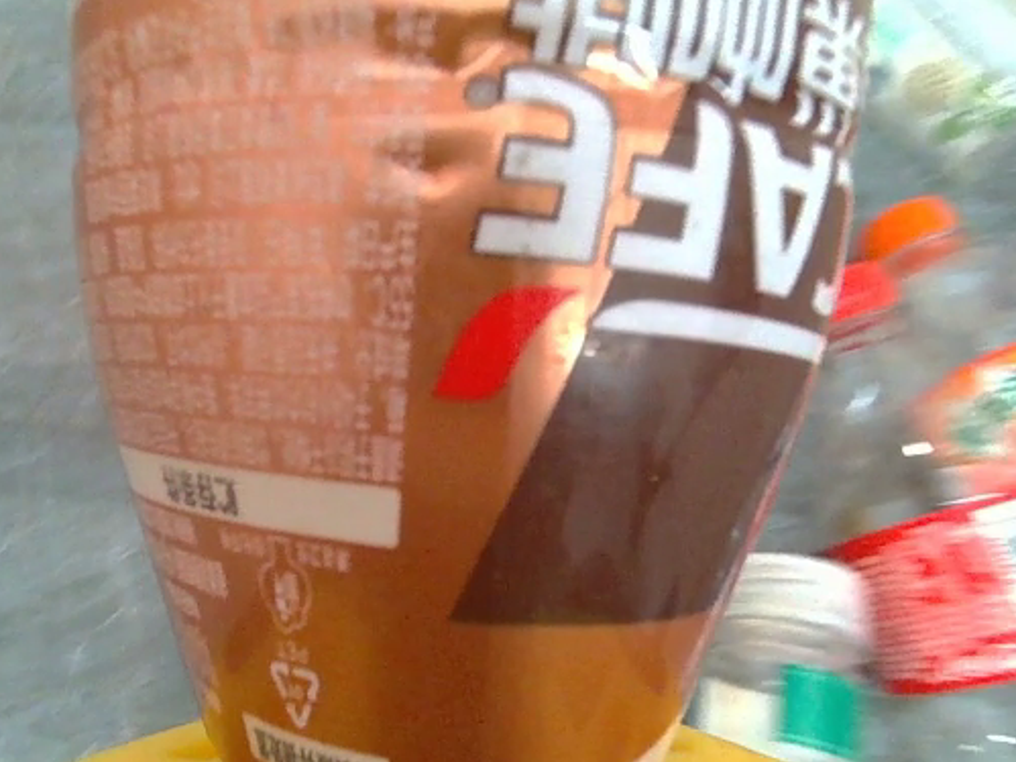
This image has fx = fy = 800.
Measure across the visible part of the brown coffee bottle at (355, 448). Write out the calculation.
Physical size ≈ 5.0 cm
Edge pixels: (121, 448), (786, 448)
Size in the image = 786 − 121 = 665 px
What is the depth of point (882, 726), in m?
0.245
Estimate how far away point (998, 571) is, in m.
0.205
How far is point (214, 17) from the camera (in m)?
0.049
